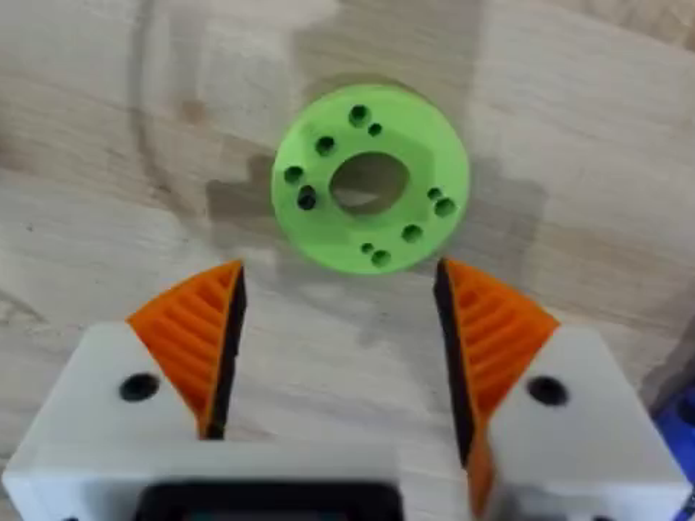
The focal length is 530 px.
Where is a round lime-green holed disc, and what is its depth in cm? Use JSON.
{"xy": [371, 117], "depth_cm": 22.2}
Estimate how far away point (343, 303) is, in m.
0.289
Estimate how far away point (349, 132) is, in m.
0.224
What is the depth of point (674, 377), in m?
0.314
